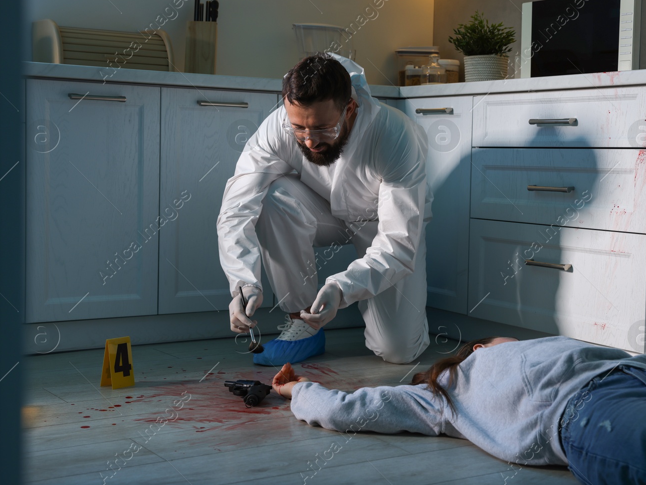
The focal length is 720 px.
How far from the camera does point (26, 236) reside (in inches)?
82.4

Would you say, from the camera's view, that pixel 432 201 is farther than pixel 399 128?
Yes

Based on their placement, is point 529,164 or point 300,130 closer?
point 300,130

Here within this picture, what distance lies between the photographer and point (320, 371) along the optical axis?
2043 millimetres

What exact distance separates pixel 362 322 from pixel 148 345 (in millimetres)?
800

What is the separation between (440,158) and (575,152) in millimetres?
538

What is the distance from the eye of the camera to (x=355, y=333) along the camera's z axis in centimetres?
262

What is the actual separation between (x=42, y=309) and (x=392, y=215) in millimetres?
1093

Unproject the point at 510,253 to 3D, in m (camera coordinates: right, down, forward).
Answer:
(0.59, 0.03, 2.27)

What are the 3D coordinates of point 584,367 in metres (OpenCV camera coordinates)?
(0.48, 0.23, 1.31)

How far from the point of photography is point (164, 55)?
101 inches

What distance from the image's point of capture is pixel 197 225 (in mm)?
2393

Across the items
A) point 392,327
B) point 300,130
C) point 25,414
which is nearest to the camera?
point 25,414

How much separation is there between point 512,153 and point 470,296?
495mm

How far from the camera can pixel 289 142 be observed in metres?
2.12

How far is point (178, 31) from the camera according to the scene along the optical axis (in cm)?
273

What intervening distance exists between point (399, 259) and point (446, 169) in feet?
2.31

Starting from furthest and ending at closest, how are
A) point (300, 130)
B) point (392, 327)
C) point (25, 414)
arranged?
1. point (392, 327)
2. point (300, 130)
3. point (25, 414)

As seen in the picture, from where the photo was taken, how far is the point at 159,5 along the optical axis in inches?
106

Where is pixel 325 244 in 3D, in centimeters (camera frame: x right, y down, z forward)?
(1, 0, 230)

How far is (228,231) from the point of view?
6.35 ft

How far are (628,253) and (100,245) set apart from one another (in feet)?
5.09

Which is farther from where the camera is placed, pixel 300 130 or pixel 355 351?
pixel 355 351
